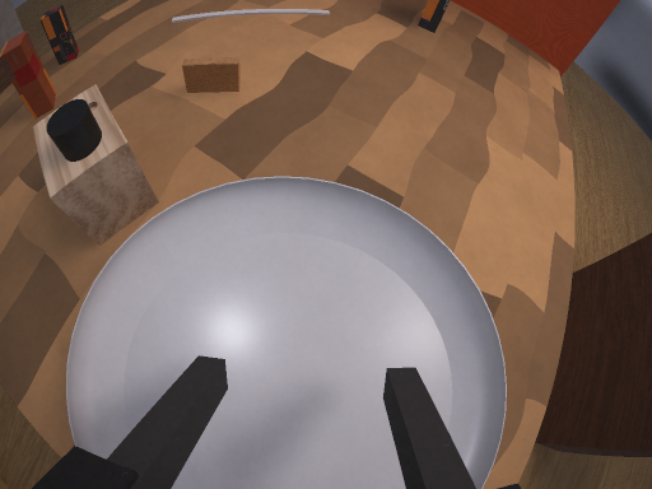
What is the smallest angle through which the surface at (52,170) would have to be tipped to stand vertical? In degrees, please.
90
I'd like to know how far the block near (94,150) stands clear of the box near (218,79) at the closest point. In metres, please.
0.078
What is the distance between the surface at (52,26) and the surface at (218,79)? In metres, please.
0.256
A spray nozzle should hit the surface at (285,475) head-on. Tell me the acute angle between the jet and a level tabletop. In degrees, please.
90
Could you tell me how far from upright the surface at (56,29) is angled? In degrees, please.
0
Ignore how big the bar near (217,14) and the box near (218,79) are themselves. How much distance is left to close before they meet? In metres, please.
0.157
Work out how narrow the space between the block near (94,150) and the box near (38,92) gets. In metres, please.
0.124
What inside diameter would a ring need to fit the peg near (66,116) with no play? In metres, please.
0.028
